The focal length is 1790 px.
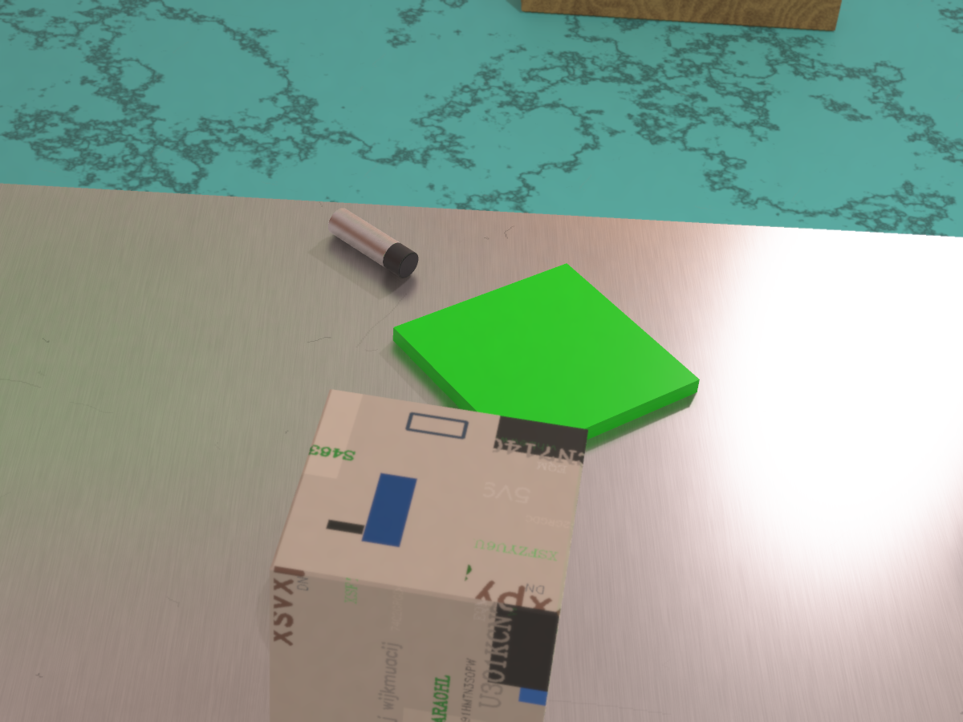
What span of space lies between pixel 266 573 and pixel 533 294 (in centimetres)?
21.6

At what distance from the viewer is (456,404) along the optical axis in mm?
808

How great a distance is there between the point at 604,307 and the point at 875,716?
9.97 inches

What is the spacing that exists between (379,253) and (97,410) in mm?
165

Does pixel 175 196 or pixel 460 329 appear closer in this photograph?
pixel 460 329

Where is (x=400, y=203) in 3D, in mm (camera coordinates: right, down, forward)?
(-92, -178, 2015)

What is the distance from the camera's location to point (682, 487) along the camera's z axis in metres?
0.777

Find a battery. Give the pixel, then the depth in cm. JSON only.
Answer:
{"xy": [373, 242], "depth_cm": 87.6}

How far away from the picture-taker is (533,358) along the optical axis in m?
0.824

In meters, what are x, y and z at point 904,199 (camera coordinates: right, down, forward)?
(0.496, -0.190, 2.098)

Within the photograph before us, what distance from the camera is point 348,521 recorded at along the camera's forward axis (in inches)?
17.89

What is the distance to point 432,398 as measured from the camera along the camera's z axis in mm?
810

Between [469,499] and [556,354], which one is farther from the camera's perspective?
[556,354]

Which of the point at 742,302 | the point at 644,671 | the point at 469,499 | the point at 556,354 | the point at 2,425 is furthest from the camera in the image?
the point at 742,302

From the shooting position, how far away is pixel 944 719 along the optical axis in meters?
0.688

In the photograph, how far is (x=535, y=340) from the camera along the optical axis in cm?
83.5

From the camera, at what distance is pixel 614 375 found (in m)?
0.819

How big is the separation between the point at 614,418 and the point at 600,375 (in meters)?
0.028
